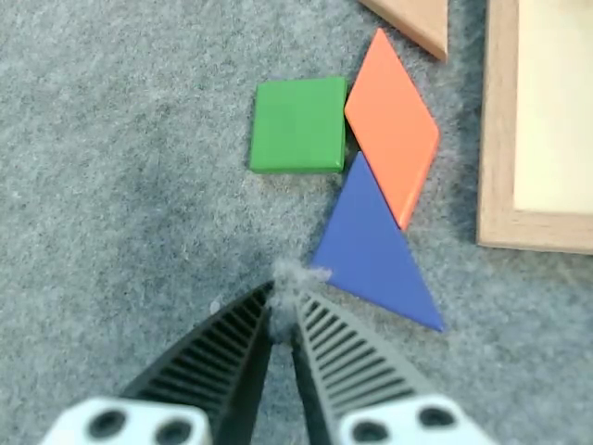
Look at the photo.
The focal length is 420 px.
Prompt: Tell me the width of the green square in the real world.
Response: Something like 3.7 centimeters.

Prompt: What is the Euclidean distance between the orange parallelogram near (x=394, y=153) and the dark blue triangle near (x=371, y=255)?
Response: It comes to 3.6 centimeters.

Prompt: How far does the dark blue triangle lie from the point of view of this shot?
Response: Roughly 13.8 centimeters.

